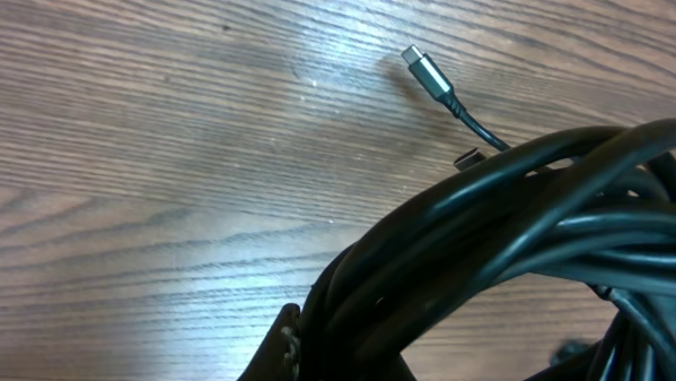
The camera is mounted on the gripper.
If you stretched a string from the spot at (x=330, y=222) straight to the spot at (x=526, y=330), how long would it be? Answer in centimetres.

17.4 cm

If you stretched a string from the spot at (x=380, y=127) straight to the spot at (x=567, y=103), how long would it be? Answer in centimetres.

11.7 cm

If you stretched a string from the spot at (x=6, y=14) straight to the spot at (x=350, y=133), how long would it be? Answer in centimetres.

17.3 cm

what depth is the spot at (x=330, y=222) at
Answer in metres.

0.222 m

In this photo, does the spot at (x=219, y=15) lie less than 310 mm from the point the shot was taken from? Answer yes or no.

yes

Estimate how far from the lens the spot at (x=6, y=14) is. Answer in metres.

0.170 m

